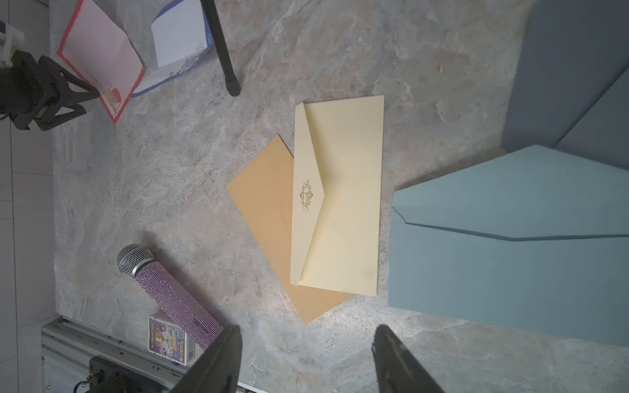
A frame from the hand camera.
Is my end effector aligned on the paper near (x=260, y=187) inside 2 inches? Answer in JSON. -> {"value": false}
